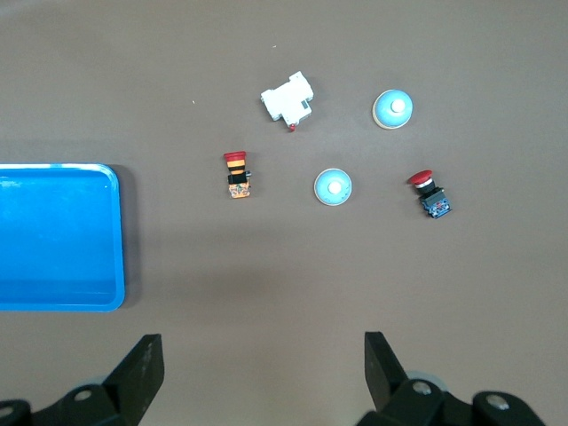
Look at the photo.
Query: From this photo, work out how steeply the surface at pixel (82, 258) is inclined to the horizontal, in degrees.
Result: 1
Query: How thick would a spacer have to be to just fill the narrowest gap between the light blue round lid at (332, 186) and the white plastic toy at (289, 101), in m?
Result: 0.083
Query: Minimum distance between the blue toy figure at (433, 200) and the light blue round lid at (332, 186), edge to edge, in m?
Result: 0.098
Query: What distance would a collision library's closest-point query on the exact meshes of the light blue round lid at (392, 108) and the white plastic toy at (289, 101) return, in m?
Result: 0.102
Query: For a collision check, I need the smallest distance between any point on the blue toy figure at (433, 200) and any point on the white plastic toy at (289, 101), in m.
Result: 0.197
